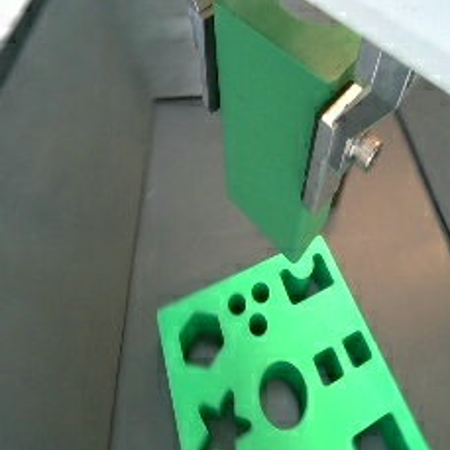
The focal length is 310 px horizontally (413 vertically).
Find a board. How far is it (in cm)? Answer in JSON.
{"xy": [240, 366], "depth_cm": 34.2}
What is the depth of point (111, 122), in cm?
50.5
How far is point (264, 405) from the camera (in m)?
0.36
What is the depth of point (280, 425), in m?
0.35
